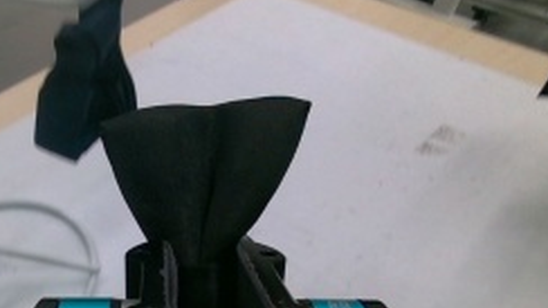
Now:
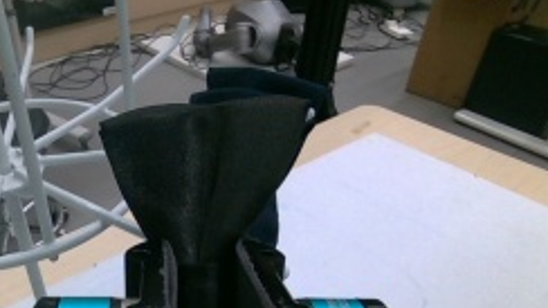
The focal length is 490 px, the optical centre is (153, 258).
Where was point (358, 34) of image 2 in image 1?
out of view
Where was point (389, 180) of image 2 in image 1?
[273, 29]
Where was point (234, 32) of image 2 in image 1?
out of view
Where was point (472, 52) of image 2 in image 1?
out of view
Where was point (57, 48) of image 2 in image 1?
out of view
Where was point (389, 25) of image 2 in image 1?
out of view
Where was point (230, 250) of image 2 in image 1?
on the gripper
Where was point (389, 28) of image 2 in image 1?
out of view
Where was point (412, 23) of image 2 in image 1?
out of view
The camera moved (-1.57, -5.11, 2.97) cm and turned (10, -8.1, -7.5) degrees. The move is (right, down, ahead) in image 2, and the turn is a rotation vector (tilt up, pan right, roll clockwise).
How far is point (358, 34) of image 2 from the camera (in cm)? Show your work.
Match in image 1: out of view, so can't triangulate
Depth ≈ 277.0 cm
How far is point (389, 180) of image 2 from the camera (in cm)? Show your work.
Match in image 1: (273, 29)
Lens distortion: small
With the camera's turn undone = (273, 29) rotated by (-10, 8.1, 7.5) degrees = (363, 139)
Shift in y = 139 - 180 = -41 px
Pixels from centre = 139 - 258 = -119 px
Depth = (focal length * move down - pixels from centre * move ahead) / shift = (490 * (-5.11) - (-119) * 2.97) / (-41) = (-2503.9 - (-353.43)) / (-41) = -2150.47 / (-41) = 52.5 cm
